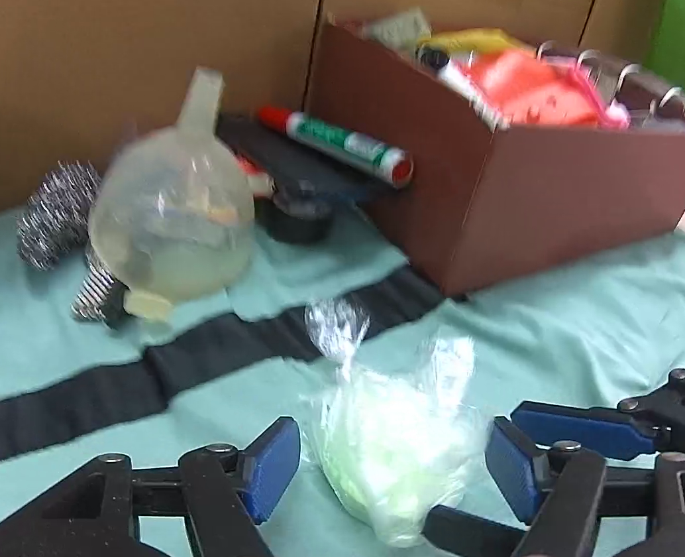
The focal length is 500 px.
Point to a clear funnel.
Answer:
(180, 216)

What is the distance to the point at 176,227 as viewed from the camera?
8.08 inches

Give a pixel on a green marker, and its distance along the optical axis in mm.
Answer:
(339, 143), 268 mm

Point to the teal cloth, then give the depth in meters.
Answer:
(631, 322), 0.259 meters

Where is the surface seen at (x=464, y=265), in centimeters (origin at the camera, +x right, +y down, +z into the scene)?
(6.2, -0.7, 24.6)

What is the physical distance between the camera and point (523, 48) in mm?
290

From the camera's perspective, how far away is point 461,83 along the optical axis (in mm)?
252

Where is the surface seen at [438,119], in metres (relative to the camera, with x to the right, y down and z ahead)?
(0.045, -0.077, 0.228)

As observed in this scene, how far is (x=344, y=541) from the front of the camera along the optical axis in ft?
0.502

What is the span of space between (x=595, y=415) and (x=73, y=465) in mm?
189

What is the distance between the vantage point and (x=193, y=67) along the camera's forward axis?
283mm

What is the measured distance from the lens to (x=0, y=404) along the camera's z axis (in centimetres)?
17.1

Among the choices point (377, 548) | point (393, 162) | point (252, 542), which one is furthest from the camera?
point (393, 162)

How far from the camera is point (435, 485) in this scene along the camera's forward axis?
0.132 meters

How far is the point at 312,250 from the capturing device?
0.882 ft

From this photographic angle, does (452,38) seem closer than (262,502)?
No

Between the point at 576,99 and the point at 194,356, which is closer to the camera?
the point at 194,356

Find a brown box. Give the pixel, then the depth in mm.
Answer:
(518,189), 224 mm

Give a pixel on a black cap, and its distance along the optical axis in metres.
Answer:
[299,216], 0.257 metres

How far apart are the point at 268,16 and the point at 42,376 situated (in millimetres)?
246

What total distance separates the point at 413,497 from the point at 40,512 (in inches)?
3.97

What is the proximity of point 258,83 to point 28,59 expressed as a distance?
0.510ft
